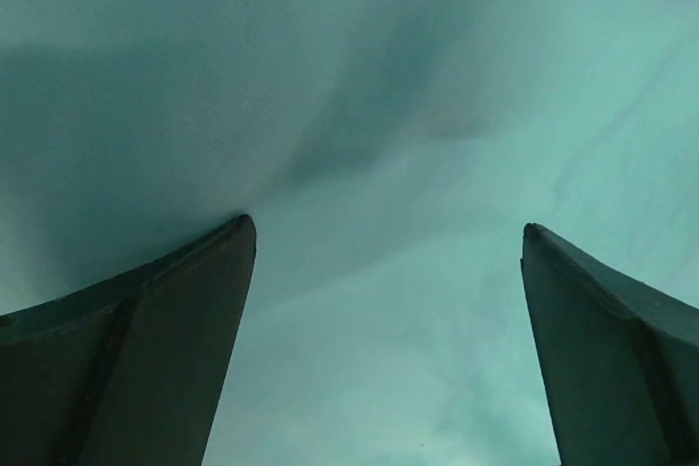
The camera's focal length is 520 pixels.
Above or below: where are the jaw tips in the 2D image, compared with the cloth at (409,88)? Below.
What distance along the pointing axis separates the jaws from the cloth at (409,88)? 3.6 centimetres.
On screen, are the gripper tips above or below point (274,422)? Above.
